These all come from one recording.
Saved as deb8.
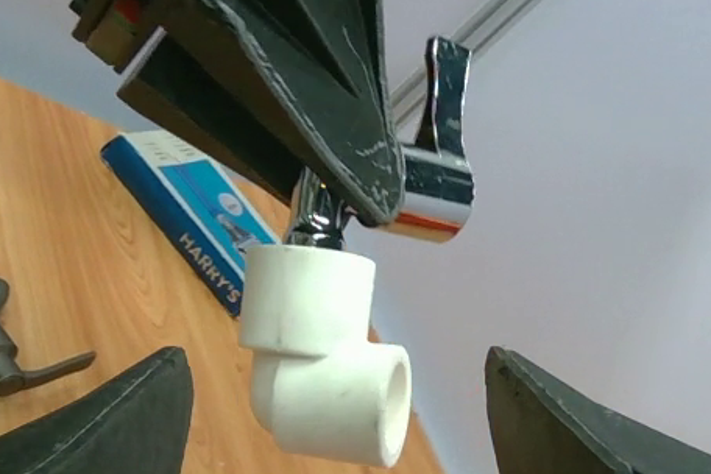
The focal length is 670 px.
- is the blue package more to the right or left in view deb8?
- left
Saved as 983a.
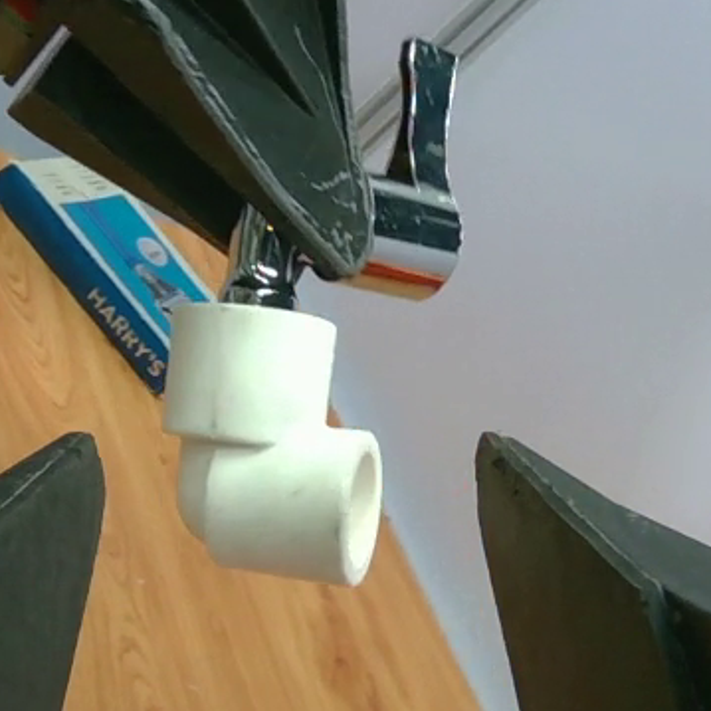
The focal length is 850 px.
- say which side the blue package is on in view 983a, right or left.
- left
